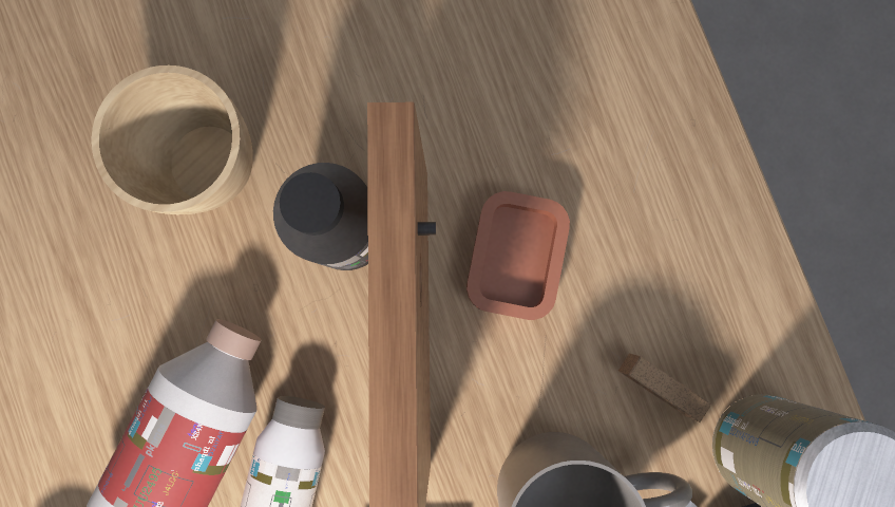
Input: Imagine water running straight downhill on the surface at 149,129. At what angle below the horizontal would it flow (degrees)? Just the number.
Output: 78
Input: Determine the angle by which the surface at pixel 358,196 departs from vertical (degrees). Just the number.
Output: 30
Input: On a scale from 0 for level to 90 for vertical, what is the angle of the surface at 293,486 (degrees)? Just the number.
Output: 30
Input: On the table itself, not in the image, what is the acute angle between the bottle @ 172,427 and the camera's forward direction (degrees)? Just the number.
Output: 31
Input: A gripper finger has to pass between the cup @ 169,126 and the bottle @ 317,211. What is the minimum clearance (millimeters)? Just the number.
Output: 32
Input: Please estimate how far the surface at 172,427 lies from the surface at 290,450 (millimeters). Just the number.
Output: 69
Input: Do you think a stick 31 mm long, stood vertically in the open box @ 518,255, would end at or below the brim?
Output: no
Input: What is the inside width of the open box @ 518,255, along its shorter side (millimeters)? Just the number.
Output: 41
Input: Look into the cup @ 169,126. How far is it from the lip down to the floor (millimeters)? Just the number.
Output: 73
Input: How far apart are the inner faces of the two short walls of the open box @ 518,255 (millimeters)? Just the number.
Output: 62
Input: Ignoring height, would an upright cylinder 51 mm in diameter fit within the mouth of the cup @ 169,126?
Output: yes
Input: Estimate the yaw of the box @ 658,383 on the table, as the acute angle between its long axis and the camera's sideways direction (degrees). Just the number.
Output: 34
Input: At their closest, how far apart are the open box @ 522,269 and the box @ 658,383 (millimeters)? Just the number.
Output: 60
